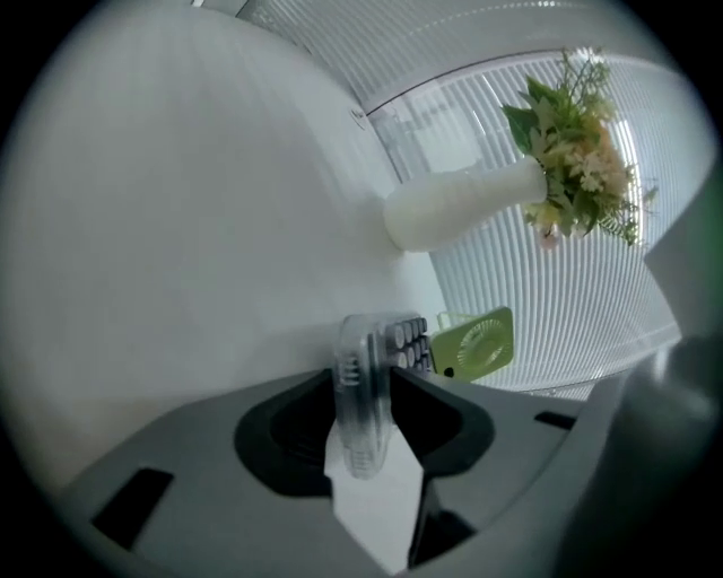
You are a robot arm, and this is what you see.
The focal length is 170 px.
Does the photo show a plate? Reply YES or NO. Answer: NO.
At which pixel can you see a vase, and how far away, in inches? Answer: (452, 208), 7.1 in
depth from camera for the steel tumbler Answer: Steel tumbler not found.
